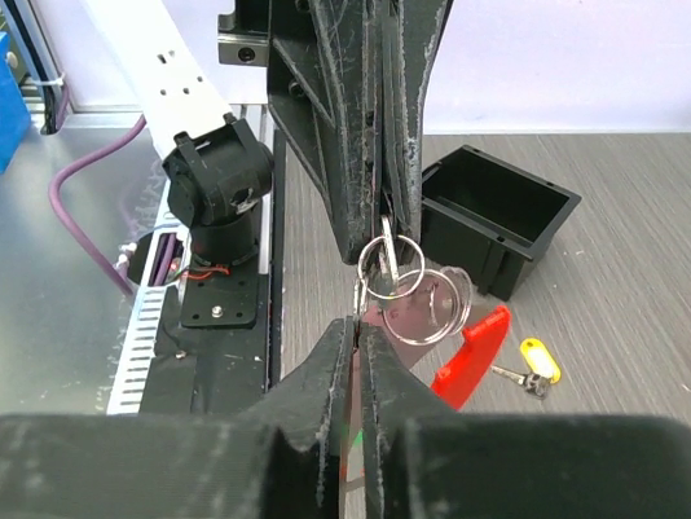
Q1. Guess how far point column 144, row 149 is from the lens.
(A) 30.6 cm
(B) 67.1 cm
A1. (B)

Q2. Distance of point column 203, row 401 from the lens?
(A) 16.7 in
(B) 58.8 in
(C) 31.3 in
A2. (A)

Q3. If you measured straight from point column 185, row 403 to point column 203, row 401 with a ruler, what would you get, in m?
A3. 0.015 m.

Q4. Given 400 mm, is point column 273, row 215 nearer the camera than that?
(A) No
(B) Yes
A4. (A)

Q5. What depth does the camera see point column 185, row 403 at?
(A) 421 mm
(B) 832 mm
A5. (A)

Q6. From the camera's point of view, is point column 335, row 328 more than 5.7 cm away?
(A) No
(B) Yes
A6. (B)

